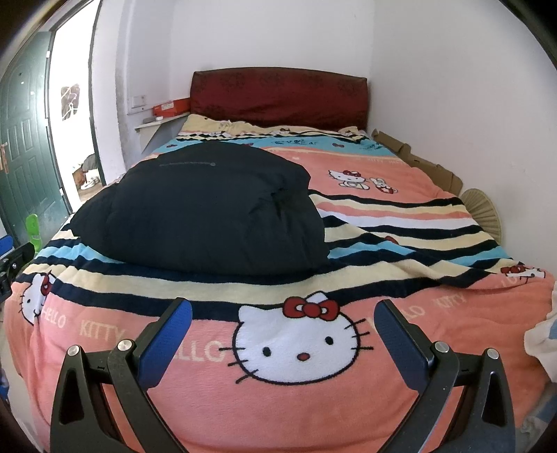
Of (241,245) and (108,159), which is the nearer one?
(241,245)

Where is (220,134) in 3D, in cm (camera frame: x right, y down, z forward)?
(-44.1, -72.0, 133.6)

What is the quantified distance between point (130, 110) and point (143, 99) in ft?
0.555

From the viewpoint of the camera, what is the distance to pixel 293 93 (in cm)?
141.5

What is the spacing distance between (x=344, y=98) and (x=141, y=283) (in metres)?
1.823

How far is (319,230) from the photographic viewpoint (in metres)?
0.331

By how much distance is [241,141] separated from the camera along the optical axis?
1183 millimetres

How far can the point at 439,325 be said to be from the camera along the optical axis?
0.788 ft

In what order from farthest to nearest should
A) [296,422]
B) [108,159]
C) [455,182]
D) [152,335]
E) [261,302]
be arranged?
[108,159] > [455,182] > [261,302] > [296,422] > [152,335]

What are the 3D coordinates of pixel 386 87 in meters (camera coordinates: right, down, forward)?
(0.758, -1.102, 1.154)

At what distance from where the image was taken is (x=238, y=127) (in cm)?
142.8

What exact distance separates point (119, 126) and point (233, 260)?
1451 mm

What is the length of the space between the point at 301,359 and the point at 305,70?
1856 mm

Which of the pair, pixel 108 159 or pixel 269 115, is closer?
pixel 108 159

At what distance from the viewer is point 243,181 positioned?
0.347 metres

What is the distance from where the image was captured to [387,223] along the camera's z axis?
20.42 inches

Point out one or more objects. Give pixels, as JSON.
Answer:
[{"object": "fan", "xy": [482, 211]}]

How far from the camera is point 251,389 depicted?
18.4 centimetres
